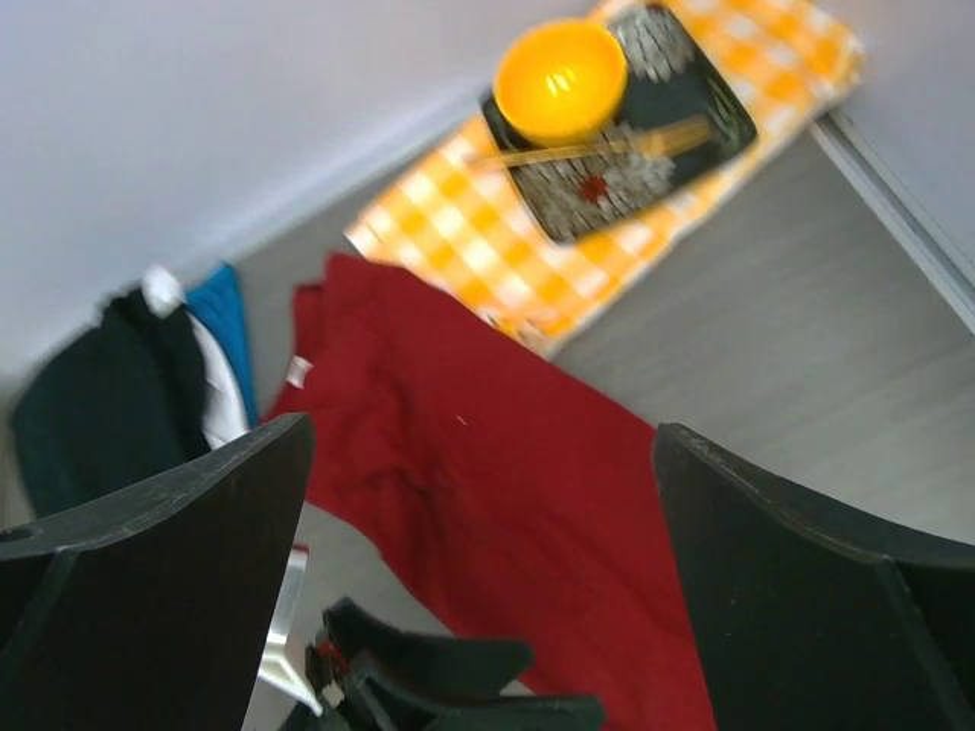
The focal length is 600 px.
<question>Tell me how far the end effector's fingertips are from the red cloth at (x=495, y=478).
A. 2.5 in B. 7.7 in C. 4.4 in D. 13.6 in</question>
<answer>D</answer>
